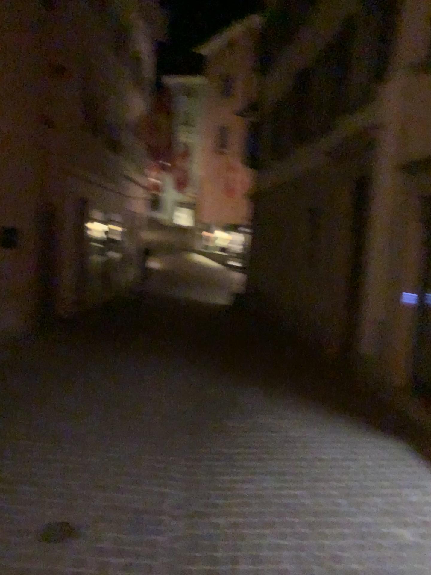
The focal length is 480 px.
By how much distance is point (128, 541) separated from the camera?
8.44 feet

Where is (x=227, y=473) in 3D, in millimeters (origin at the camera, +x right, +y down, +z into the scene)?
(85, 1355, 3385)

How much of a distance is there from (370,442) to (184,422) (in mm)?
1603

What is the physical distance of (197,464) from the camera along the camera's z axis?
3.51 m

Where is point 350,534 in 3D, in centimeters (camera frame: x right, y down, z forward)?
(76, 141, 269)

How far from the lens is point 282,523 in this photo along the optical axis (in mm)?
2791

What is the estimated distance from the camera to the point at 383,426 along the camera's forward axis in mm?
4297

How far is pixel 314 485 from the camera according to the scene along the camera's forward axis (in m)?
3.22

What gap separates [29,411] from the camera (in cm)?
434

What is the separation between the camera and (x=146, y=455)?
143 inches

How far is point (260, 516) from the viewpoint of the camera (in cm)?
286

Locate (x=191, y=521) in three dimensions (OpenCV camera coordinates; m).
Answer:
(-0.14, 1.39, 2.80)

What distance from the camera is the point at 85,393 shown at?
16.1ft

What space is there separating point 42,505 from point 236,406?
230 centimetres
